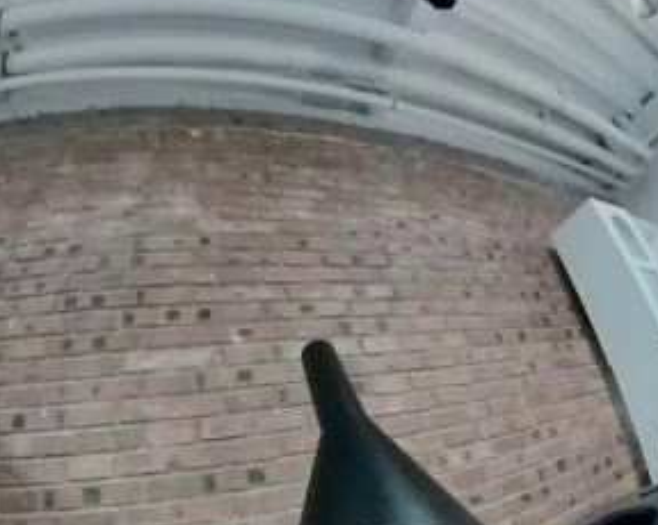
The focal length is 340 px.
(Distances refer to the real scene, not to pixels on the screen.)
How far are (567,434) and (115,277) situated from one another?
143.2 cm

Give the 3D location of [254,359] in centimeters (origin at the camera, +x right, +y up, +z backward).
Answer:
(-18.5, -22.8, -82.0)

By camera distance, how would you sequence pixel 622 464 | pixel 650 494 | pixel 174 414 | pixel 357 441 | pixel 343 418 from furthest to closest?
pixel 622 464
pixel 174 414
pixel 343 418
pixel 357 441
pixel 650 494

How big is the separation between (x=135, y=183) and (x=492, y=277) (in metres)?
1.256

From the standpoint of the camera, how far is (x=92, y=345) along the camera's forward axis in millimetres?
763

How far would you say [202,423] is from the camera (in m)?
0.701

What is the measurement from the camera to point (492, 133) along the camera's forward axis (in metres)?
1.655

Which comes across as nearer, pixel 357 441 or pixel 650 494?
pixel 650 494

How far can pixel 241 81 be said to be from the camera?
1.330 metres

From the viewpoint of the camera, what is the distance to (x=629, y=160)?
6.002 feet

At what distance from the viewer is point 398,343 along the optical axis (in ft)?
3.057

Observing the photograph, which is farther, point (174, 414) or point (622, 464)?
point (622, 464)

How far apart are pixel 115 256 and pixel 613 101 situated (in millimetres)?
2880

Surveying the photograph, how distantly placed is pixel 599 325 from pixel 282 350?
1.180 meters

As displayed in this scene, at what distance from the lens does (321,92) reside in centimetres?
143.1

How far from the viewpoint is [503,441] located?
2.604 ft

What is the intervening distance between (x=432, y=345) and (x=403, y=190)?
0.679m

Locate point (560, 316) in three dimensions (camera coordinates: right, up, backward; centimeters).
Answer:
(91.7, -17.3, -117.4)

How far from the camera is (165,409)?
0.706m

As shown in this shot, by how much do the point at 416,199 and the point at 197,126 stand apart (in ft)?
2.901

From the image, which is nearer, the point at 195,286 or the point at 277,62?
the point at 195,286

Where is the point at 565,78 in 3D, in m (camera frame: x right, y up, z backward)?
(1.349, 1.222, -1.798)

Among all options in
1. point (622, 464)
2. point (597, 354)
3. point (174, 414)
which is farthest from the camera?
point (597, 354)
